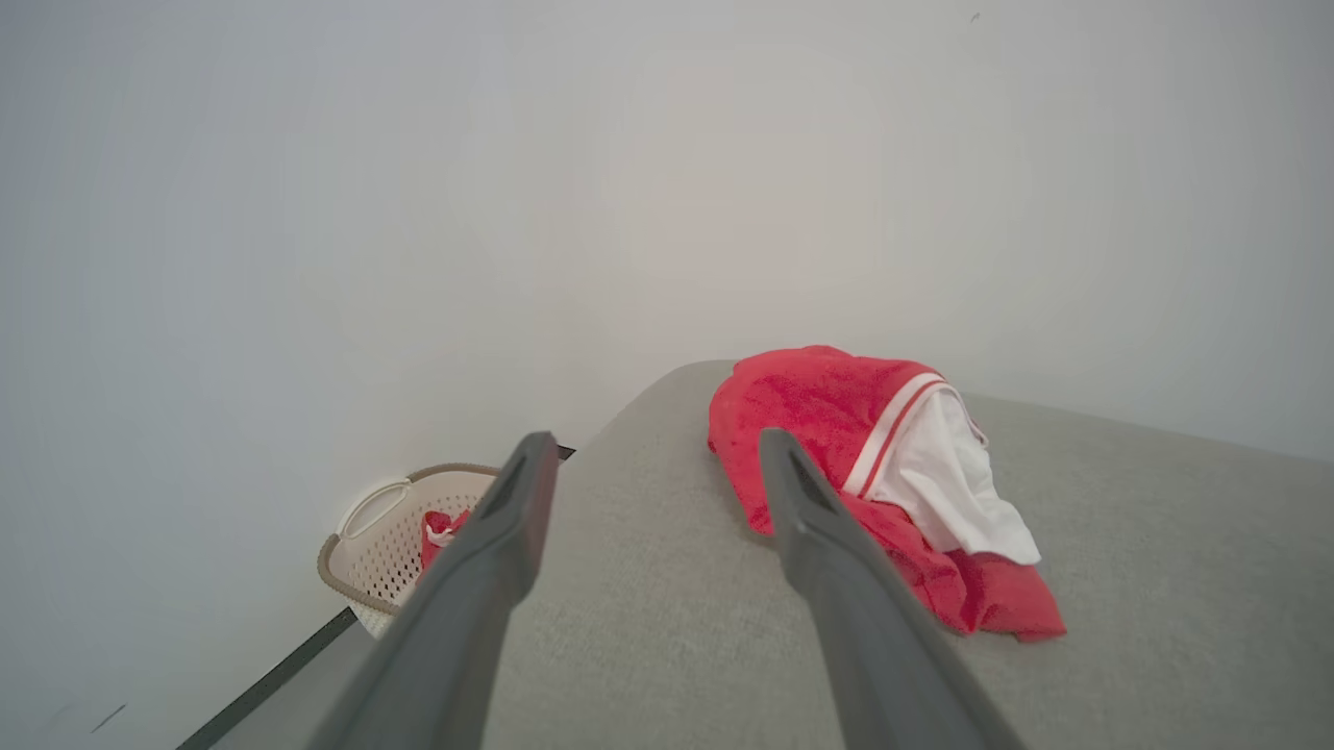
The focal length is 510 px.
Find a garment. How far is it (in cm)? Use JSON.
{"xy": [835, 418], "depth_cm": 33.2}
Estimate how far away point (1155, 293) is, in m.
0.529
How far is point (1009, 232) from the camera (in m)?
0.559
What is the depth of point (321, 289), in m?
0.594
